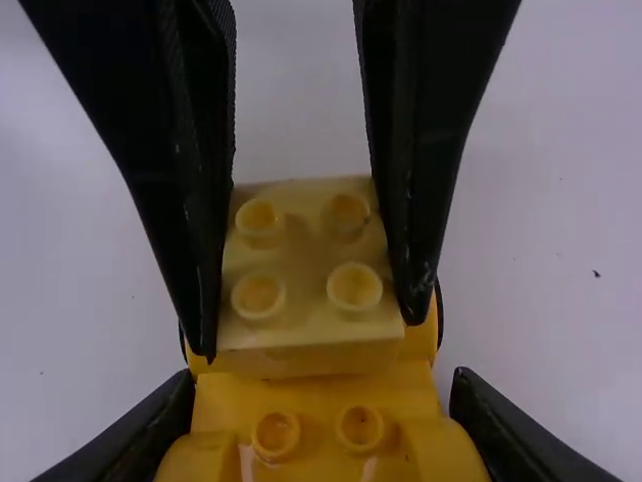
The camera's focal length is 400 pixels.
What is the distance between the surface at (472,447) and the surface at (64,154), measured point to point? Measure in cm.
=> 17.9 centimetres
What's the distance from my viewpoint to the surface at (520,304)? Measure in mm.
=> 120 millimetres
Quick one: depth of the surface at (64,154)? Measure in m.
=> 0.165 metres
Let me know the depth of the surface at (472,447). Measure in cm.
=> 7.0 centimetres
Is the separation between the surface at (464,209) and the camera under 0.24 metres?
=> Yes
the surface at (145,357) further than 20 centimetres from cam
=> No
